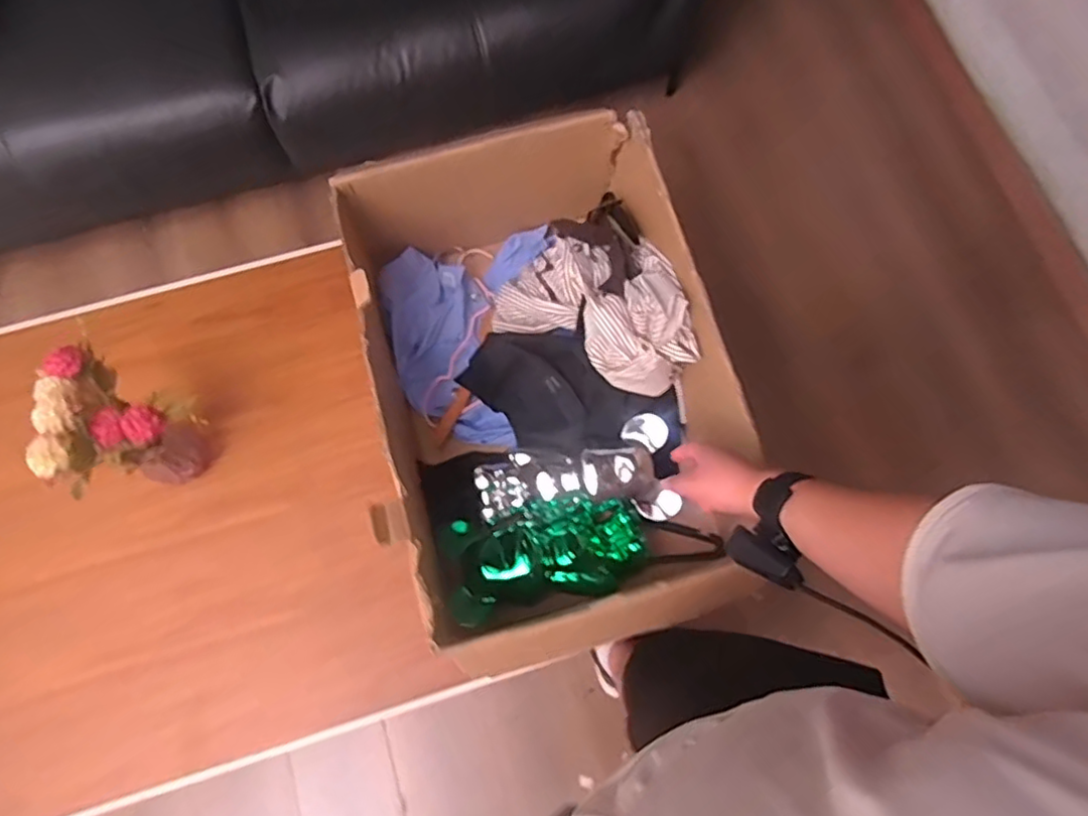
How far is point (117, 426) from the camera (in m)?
0.81
